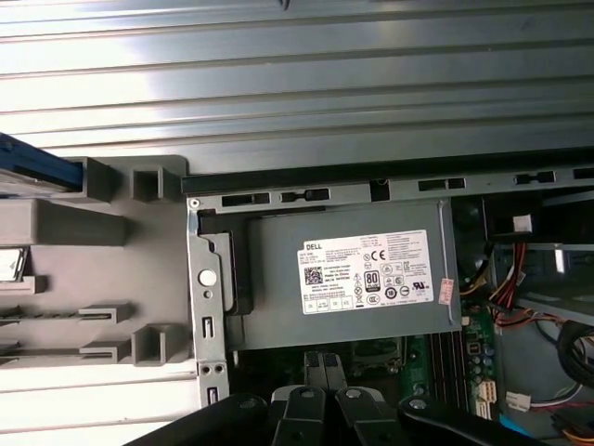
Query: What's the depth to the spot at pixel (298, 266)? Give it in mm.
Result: 216 mm
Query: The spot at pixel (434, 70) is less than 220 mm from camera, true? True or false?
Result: false
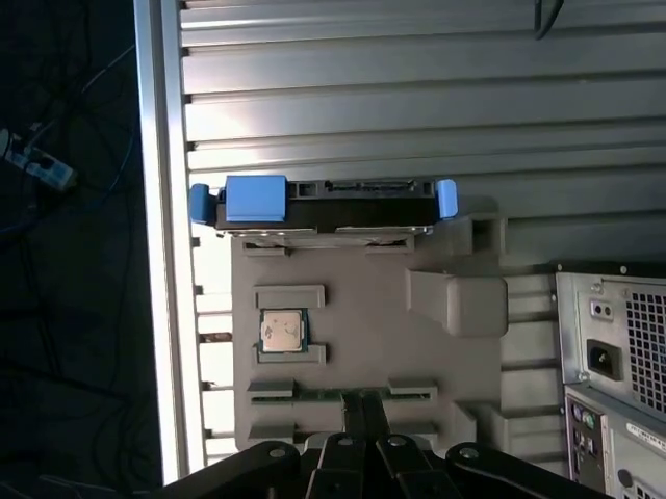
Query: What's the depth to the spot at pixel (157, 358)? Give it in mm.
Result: 339 mm
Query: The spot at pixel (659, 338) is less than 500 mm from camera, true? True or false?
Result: true
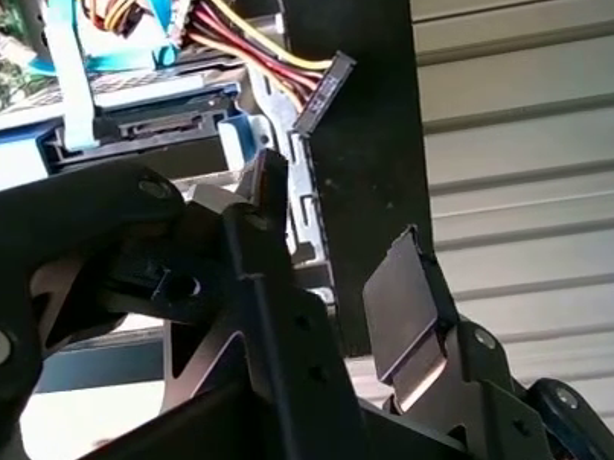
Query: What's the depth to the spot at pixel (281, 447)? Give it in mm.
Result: 71 mm
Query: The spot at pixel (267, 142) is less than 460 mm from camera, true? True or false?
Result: true
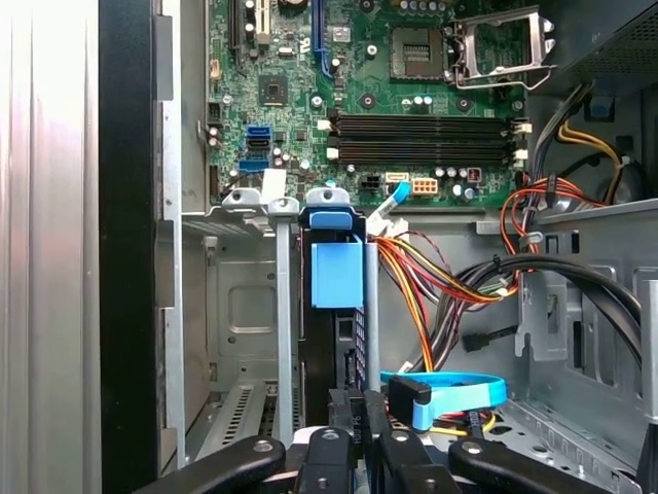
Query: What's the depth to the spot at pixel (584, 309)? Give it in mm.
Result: 327 mm
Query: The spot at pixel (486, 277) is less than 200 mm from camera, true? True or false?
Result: false
